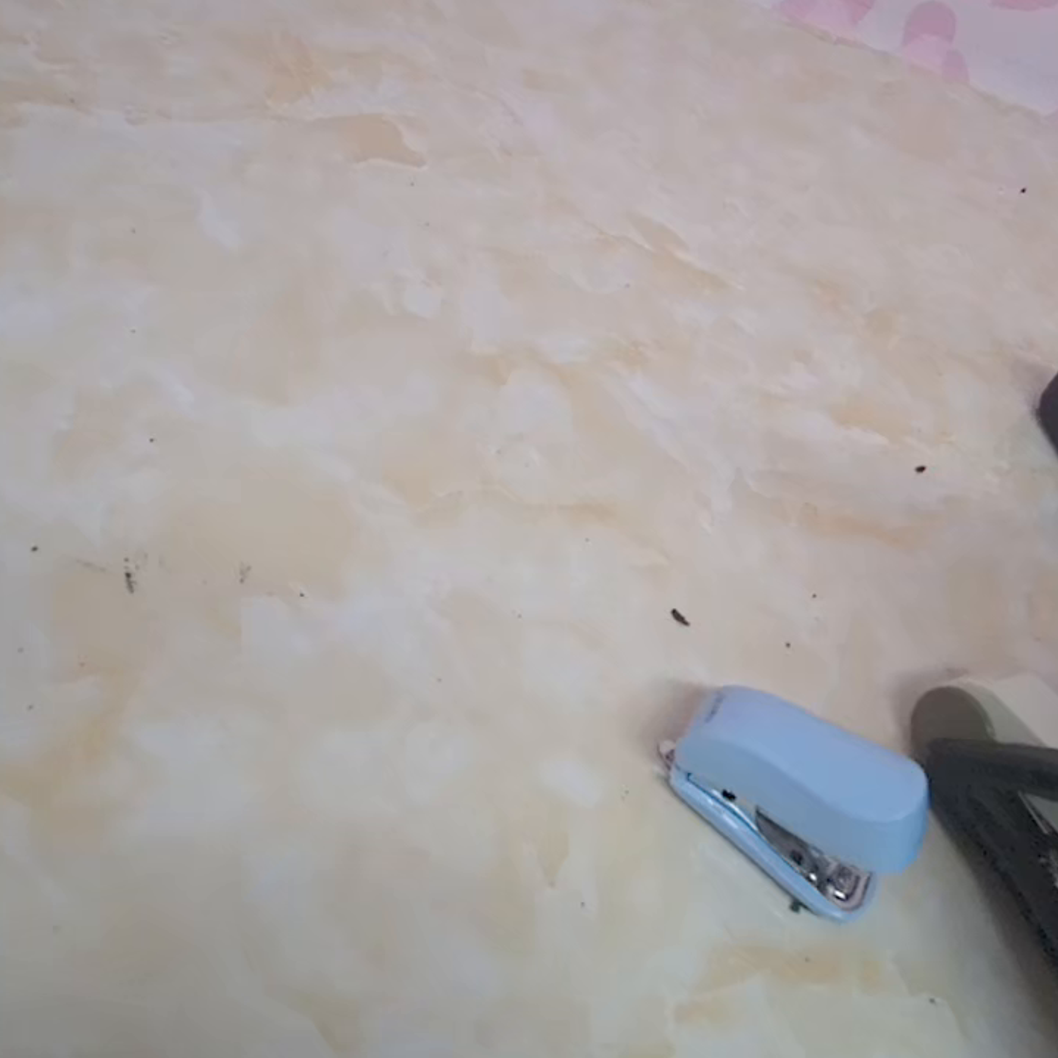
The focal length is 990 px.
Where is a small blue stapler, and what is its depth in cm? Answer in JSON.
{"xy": [808, 795], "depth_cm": 22.9}
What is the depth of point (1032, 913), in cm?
25.4
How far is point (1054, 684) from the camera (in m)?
0.324
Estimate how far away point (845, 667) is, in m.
0.299
